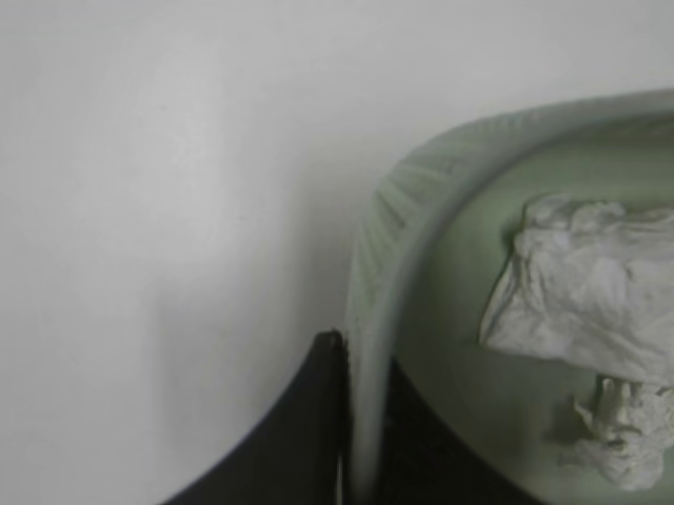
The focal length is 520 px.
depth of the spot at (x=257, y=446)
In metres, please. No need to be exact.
The spot at (x=257, y=446) sits about 0.07 m away.
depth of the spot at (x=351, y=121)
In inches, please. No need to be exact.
7 in or so.
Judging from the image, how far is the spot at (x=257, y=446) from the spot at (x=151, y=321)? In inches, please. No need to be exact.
About 5 in, straight-line.
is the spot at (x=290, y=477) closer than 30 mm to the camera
no
